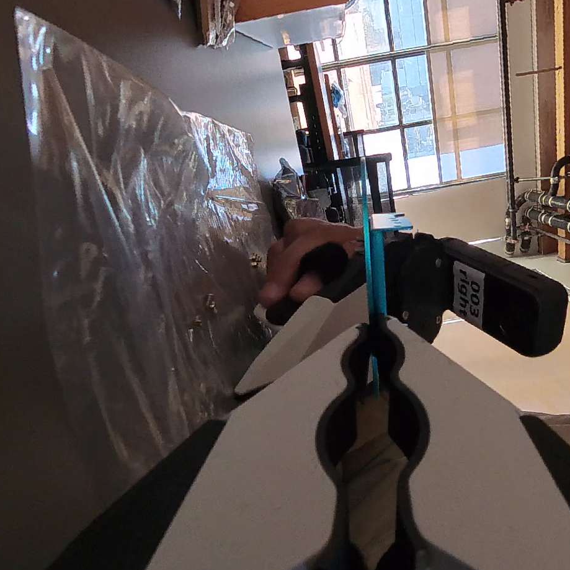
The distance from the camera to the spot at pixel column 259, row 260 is 356 millimetres.
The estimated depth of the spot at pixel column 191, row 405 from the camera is 185 millimetres.
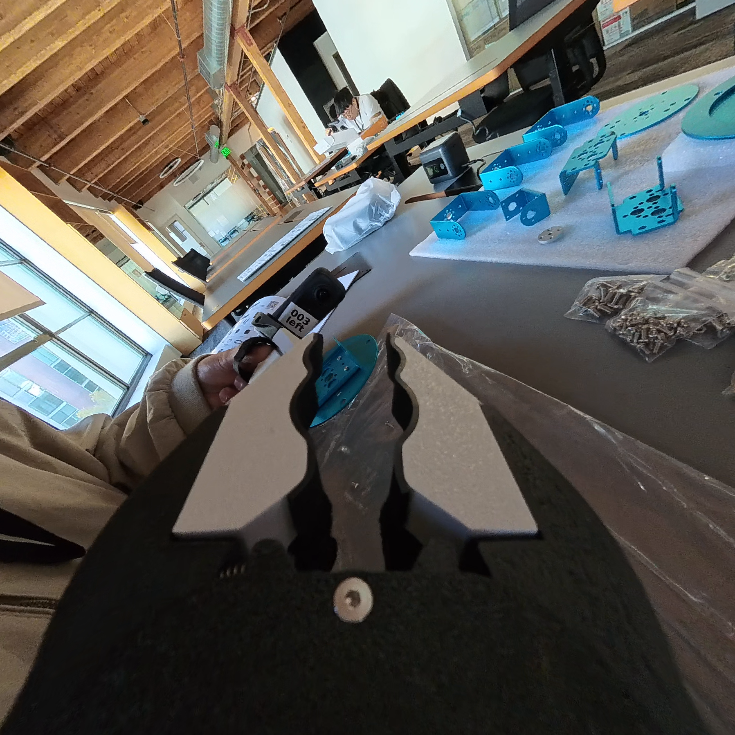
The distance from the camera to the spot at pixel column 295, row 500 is 69 millimetres.
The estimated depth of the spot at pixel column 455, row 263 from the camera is 382 millimetres.
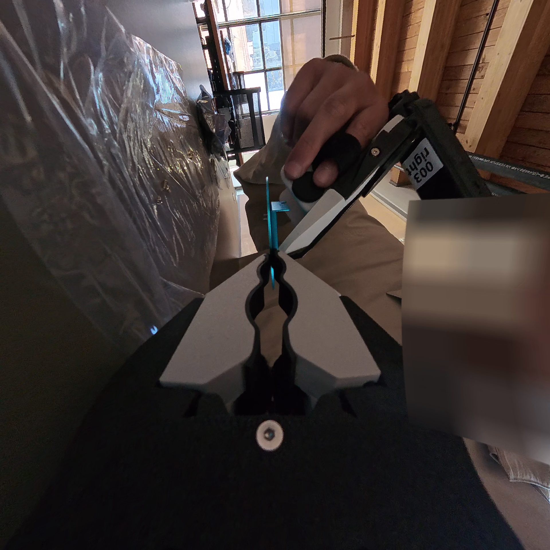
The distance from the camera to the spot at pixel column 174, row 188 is 180 millimetres.
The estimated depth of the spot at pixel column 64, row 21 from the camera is 65 millimetres.
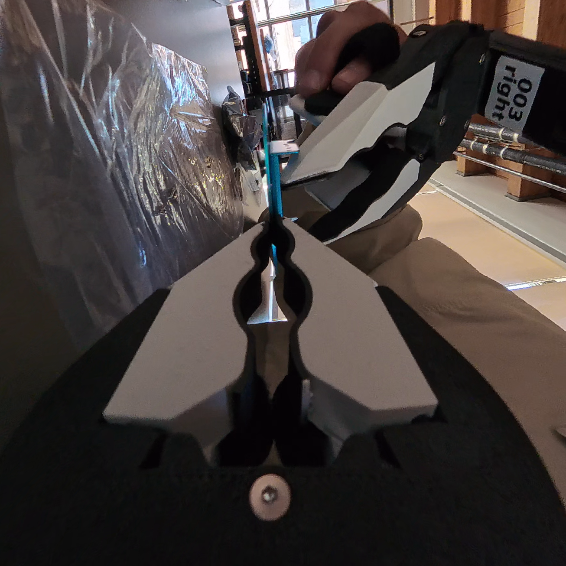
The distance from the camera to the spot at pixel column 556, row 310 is 2283 millimetres.
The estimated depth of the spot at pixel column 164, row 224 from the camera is 175 millimetres.
